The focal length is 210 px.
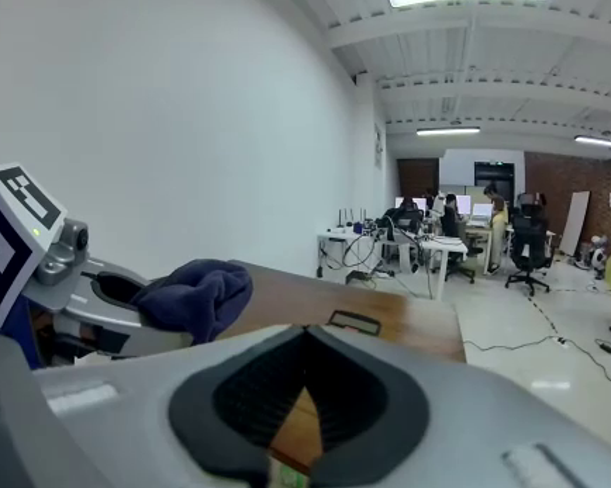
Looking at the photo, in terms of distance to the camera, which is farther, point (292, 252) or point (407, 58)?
point (407, 58)

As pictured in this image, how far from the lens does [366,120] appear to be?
2549mm

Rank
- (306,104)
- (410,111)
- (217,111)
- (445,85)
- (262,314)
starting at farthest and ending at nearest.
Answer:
(410,111) → (445,85) → (306,104) → (217,111) → (262,314)

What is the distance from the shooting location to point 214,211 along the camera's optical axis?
3.461 ft

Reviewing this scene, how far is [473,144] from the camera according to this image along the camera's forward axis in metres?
3.481

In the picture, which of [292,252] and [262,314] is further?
[292,252]

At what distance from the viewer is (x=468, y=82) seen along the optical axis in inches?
95.65

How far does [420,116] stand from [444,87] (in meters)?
1.087

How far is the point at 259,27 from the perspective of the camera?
1.004m

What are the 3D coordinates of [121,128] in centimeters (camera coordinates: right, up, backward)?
(-70.2, 41.9, -58.1)

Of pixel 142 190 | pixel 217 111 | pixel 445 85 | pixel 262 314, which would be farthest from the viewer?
pixel 445 85

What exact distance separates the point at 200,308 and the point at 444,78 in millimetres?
4316

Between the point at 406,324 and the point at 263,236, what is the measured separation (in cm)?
115.9

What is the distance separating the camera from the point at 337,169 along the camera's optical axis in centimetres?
233.8

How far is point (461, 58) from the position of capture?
6.294ft

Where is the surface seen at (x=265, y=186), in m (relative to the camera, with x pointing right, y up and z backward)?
(-0.269, 0.383, -1.363)

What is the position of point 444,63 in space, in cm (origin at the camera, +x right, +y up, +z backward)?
(208.5, 262.3, -214.9)

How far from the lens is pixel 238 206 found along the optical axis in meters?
1.192

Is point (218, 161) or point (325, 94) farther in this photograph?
point (325, 94)

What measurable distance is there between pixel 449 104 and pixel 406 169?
1648 millimetres

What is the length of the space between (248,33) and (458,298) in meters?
2.778

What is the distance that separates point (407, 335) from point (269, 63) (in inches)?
67.07

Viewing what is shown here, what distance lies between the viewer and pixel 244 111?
1092mm
